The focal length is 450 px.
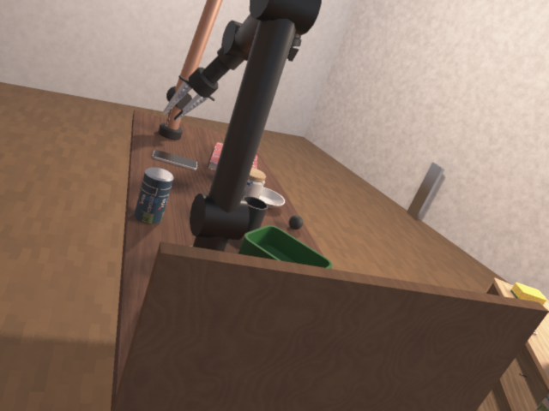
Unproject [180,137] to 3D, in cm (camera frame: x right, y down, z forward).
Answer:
(-35.0, -25.4, 166.2)

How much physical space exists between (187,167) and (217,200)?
0.62 meters

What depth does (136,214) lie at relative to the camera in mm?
1045

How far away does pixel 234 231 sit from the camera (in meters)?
0.88

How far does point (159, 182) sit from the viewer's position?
1004 mm

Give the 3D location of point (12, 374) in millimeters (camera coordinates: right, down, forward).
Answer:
(-875, 566, 1487)

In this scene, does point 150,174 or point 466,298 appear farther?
point 150,174

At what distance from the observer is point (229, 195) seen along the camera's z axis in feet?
2.77

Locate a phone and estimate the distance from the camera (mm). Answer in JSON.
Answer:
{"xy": [174, 159], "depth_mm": 1447}

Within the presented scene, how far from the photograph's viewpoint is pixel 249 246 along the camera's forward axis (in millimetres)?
1028

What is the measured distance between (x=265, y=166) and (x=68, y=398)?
105.7cm

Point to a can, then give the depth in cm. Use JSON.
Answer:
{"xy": [153, 195], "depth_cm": 101.6}

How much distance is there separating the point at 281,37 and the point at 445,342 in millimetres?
539

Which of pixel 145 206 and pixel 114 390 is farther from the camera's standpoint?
pixel 145 206

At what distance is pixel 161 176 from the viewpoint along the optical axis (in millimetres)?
1014

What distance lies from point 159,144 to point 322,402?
116.2cm

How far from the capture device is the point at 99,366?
1.63m

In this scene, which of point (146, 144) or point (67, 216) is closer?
point (146, 144)

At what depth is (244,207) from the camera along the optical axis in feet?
2.90
